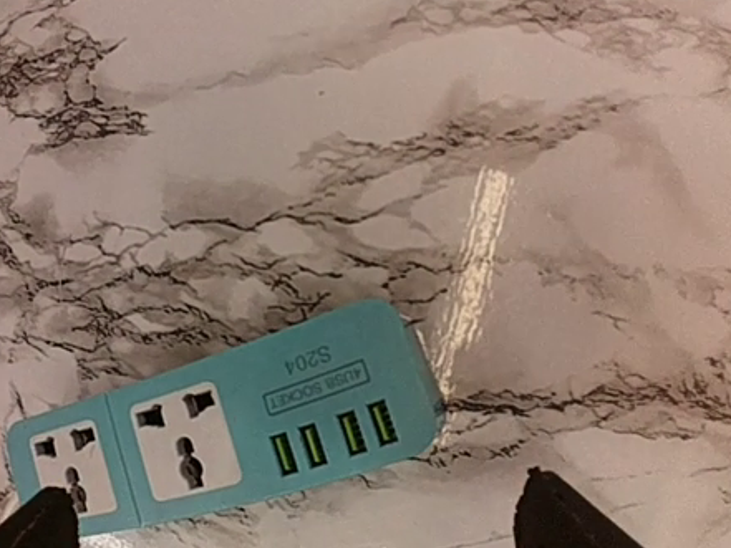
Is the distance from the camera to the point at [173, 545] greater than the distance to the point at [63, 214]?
No.
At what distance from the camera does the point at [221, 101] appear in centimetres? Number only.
22.5
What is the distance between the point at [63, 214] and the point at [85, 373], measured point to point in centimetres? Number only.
7.4
